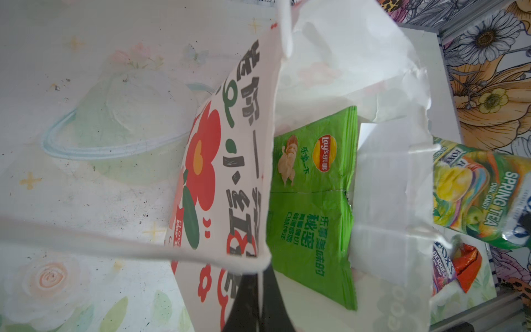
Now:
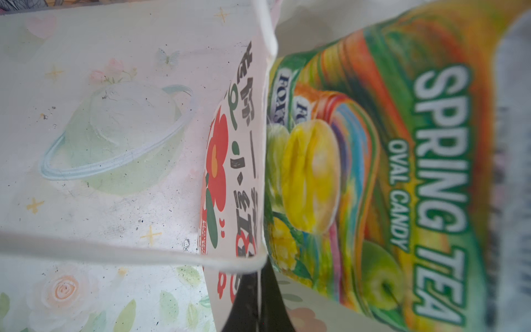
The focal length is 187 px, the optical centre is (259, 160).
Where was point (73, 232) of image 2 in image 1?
[70, 217]
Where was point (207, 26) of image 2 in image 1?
[239, 33]
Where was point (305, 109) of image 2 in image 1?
moved
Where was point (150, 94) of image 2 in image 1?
[173, 87]
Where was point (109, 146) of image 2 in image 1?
[123, 132]
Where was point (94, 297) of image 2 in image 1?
[83, 289]
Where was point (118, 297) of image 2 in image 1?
[109, 292]
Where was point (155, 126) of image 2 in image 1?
[174, 120]
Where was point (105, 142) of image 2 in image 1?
[119, 127]
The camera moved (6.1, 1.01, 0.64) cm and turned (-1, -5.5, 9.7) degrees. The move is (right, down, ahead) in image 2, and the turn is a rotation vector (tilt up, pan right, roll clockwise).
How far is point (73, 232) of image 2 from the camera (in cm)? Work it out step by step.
Match in image 1: (70, 217)
Lens distortion: small
Corrected for the turn = (70, 217) rotated by (1, 5.5, -9.7) degrees = (115, 236)
Disparity in x = 115 − 73 = 42 px
Pixels from centre = 115 − 259 = -144 px
Depth = (focal length × move right − pixels from centre × move ahead) / disparity = (187 × 6.1 − (-144) × 0.64) / 42 = (1140.7 − (-92.16)) / 42 = 1232.86 / 42 = 29.4 cm
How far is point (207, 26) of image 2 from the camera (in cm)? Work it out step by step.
Match in image 1: (239, 33)
Lens distortion: small, but non-square pixels can throw off triangulation
Depth by eye ≈ 39.2 cm
